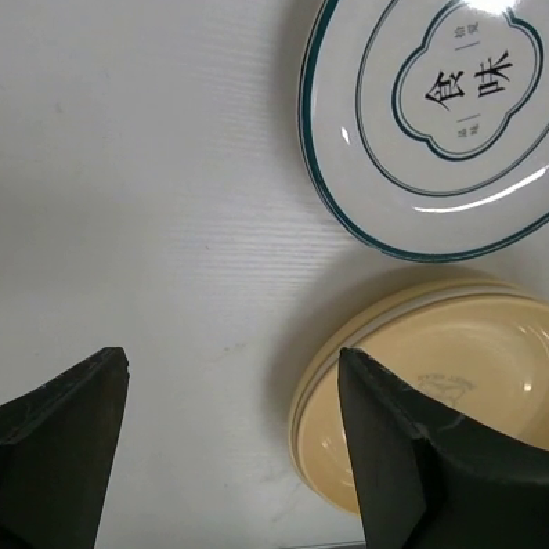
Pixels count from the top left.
Would the horizontal pixel coordinate of the centre be larger than that of the yellow plate at pixel <505, 357>?
a: no
b: yes
-> a: no
Pushing the yellow plate at pixel <505, 357> leftward: does that bring it nearer the image centre?
a: no
b: yes
-> b: yes
Which side should I shove the white plate at pixel <472, 87> from, right or left, so it slides out of the frame across the more distant side edge?
a: left
b: right
-> b: right
